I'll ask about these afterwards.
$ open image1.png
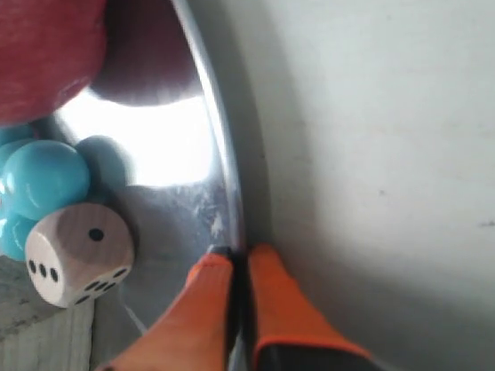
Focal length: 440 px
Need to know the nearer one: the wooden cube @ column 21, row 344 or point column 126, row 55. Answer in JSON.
{"answer": "point column 126, row 55"}
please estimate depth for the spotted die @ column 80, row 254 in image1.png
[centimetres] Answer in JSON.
{"answer_cm": 14.5}
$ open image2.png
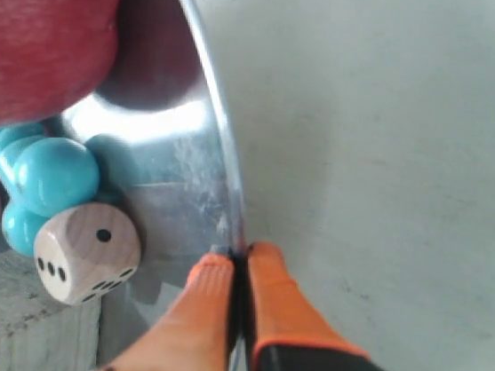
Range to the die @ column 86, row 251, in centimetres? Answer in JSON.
{"answer_cm": 15.2}
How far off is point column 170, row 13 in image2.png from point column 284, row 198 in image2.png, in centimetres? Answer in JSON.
{"answer_cm": 10.2}
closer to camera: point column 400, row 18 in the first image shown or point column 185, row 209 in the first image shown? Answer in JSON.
{"answer": "point column 400, row 18 in the first image shown"}
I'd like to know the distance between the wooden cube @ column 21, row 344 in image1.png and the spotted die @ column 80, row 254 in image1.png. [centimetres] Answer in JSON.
{"answer_cm": 4.5}
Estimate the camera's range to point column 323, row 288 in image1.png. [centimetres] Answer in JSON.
{"answer_cm": 11.3}
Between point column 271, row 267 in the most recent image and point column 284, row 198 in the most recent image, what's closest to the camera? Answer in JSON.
{"answer": "point column 271, row 267 in the most recent image"}
